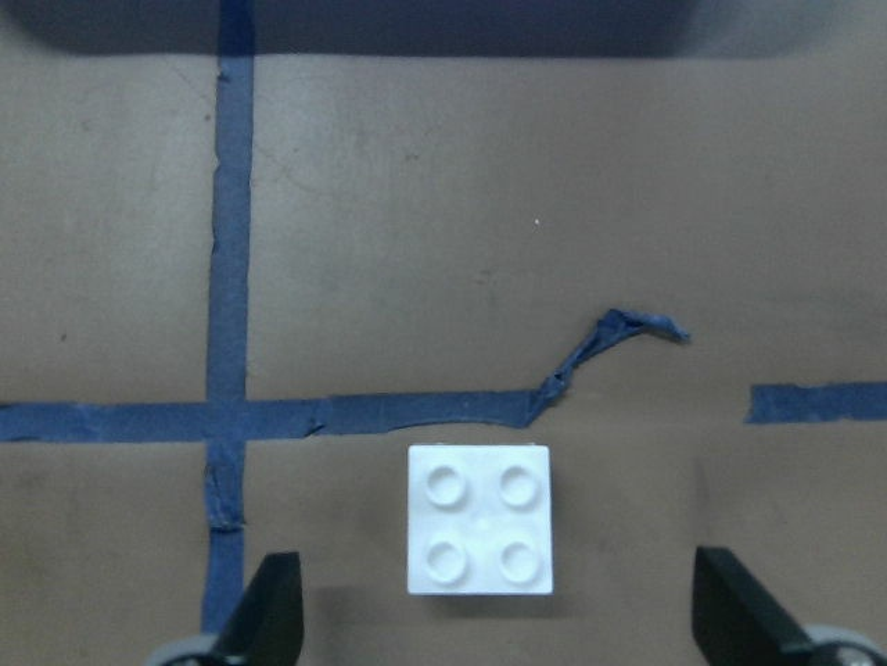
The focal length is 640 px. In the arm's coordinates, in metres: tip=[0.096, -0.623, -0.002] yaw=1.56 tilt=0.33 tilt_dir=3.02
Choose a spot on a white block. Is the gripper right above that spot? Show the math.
White block: at (478, 530)
Going straight down, the gripper lands at: (493, 565)
Offset right in the image ≈ -0.005 m
Offset up in the image ≈ 0.010 m
Image right, in the arm's axes = (cos(yaw), sin(yaw)) = (cos(1.56), sin(1.56)) = (0.011, 1.000)
Image up, in the arm's axes = (-sin(yaw), cos(yaw)) = (-1.000, 0.011)
Move = offset right × image right + offset up × image up = -0.005 × (0.011, 1.000) + 0.010 × (-1.000, 0.011) = (-0.010, -0.005) m
Goal = tip + move = (0.096, -0.623) + (-0.010, -0.005) = (0.086, -0.628) m
Distance to move = √((-0.010)² + (-0.005)²) = 0.011 m
Lined up (within 0.02 m)? 0.011 < 0.02, so yes
